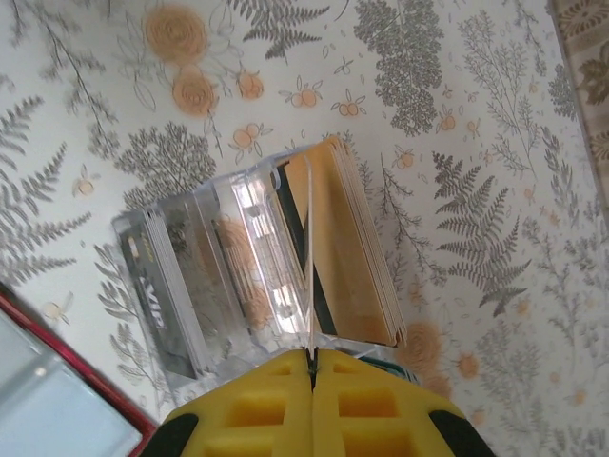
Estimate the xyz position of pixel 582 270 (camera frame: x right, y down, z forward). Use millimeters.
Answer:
(283, 44, 377)

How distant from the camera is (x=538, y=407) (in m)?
0.343

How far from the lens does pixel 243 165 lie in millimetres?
256

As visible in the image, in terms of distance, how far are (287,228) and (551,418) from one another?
1.125 ft

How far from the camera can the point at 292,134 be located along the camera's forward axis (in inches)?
10.65

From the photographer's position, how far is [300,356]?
8.6 cm

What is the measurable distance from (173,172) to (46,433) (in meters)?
0.163

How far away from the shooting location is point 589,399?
36.9cm

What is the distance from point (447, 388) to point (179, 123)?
0.292m

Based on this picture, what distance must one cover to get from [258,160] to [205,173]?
3.8 cm

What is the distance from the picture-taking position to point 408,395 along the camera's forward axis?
0.222 feet

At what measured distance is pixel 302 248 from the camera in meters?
0.180

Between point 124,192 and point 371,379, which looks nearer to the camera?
point 371,379

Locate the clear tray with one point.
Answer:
[238, 276]

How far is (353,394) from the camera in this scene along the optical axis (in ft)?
0.230

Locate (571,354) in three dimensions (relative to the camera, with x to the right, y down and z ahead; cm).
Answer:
(26.1, 12.5, 36.3)

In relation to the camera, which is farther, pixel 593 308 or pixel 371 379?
pixel 593 308

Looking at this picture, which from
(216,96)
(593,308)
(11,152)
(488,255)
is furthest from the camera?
(593,308)
